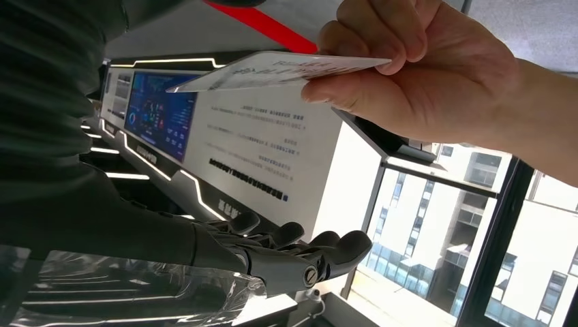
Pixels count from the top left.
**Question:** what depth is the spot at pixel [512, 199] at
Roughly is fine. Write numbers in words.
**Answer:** Two hundred eighty-two centimetres.

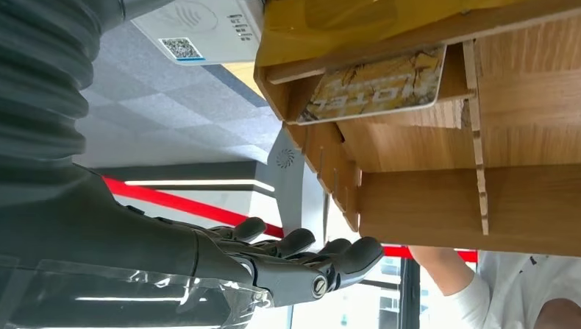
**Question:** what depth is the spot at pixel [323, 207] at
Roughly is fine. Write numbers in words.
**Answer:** One hundred fifty centimetres.

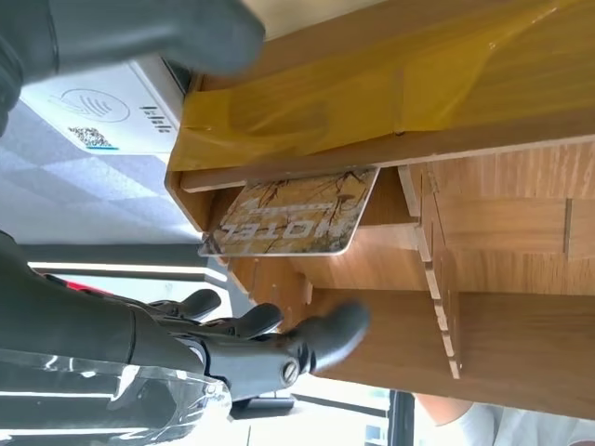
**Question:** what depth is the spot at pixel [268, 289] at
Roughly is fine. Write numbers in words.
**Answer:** Twenty-four centimetres.

